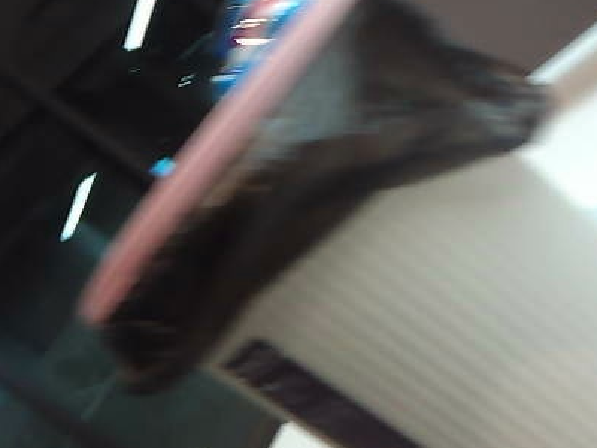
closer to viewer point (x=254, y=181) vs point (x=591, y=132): point (x=254, y=181)
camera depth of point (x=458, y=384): 31.6 cm
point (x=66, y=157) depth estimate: 329.2 cm
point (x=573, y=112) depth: 74.2 cm
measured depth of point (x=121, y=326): 31.2 cm
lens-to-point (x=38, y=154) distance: 327.1 cm
